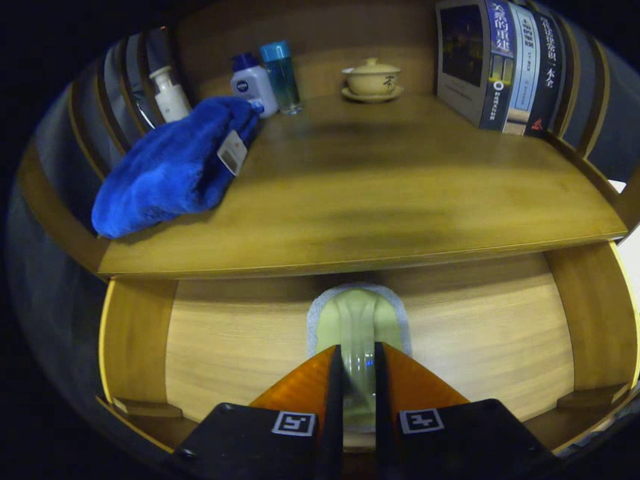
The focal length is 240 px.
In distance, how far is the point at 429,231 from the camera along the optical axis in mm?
138

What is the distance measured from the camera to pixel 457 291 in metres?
0.224

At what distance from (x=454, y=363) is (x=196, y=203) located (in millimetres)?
276

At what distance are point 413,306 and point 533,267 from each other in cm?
17.4

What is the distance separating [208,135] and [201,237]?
4.21 inches

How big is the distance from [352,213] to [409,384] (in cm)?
12.2

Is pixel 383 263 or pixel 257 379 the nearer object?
pixel 383 263

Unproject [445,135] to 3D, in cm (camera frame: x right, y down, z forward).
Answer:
(12.9, -13.3, 21.6)

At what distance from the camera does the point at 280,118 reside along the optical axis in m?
0.325

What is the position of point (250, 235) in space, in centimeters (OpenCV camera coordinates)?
(-4.9, -0.4, 16.8)

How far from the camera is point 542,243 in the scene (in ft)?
0.366

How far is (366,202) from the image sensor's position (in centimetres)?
16.6

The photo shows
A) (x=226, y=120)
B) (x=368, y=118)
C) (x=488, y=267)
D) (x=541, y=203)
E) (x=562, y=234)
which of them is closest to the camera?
(x=562, y=234)

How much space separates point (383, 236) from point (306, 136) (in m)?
0.188

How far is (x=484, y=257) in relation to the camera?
124 mm

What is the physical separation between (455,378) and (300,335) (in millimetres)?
165

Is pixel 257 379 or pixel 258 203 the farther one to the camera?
pixel 257 379

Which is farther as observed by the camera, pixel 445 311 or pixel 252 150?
pixel 252 150

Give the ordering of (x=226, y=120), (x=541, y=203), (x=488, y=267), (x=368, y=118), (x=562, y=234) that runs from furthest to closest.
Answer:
(x=368, y=118), (x=488, y=267), (x=226, y=120), (x=541, y=203), (x=562, y=234)

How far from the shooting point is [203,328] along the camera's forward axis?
0.862ft

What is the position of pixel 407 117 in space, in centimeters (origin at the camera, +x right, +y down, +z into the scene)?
(10.2, -18.1, 25.8)

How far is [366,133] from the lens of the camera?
0.238 metres

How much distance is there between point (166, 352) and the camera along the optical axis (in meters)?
0.248
